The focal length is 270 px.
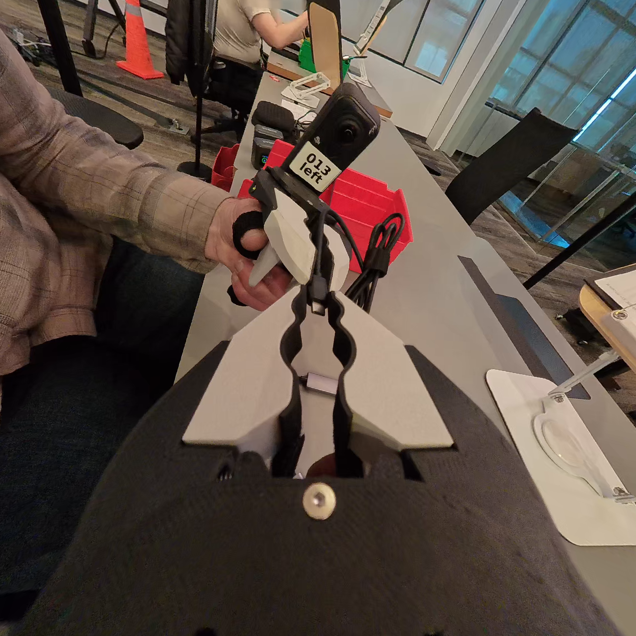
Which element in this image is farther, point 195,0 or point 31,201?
point 195,0

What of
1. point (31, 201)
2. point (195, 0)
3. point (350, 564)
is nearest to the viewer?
point (350, 564)

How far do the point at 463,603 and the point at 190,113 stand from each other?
3299 millimetres

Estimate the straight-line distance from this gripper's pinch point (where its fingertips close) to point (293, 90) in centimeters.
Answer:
154.8

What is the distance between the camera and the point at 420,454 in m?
0.06

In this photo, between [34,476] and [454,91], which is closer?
[34,476]

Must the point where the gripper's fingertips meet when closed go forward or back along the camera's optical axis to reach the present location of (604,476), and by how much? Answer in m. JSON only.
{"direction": "forward", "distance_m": 0.225}

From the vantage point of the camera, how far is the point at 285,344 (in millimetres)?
96

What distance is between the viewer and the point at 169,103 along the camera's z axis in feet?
7.96

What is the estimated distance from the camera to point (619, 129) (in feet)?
12.98

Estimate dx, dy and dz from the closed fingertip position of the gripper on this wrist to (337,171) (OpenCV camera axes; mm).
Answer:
(17, -119, 91)

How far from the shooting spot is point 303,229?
0.573 ft

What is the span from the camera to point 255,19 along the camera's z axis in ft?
5.02

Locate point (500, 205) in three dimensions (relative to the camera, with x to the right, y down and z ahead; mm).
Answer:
(2544, -1566, 3715)

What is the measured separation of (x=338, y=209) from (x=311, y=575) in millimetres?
641

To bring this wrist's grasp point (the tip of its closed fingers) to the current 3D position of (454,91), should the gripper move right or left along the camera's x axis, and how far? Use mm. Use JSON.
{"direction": "right", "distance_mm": 2137}

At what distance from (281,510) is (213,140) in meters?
2.79

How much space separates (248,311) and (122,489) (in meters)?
0.33

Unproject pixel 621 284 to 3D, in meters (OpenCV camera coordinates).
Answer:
(0.388, -0.043, 0.342)

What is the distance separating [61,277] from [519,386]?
2.146 ft

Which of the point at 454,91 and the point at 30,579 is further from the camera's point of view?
the point at 454,91

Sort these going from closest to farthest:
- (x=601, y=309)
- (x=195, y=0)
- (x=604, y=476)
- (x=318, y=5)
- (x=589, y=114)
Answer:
(x=601, y=309), (x=604, y=476), (x=318, y=5), (x=195, y=0), (x=589, y=114)

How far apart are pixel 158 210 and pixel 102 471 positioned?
270 mm

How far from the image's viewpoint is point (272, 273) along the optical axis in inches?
9.04

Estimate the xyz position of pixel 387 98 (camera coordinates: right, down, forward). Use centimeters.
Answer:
(108.5, -341.5, 415.2)

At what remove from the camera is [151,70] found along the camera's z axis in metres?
2.59

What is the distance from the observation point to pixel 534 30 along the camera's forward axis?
3.61 m
